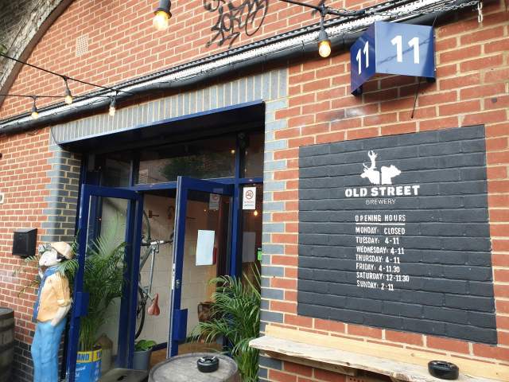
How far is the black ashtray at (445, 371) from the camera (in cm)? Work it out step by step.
Edge pixels: (427, 367), (459, 372)
Real size ≈ 17.2 cm
Size in the image = √((459 − 427)² + (372 − 367)²) = 32 px
Focal length ≈ 370 px
Depth = focal length × real size ÷ size in the image = 370 × 17.2 ÷ 32 = 198.9 cm
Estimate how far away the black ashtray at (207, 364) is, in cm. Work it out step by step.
Edge pixels: (196, 363), (219, 363)
Real size ≈ 13.9 cm
Size in the image = 219 − 196 = 23 px
Depth = focal length × real size ÷ size in the image = 370 × 13.9 ÷ 23 = 223.6 cm
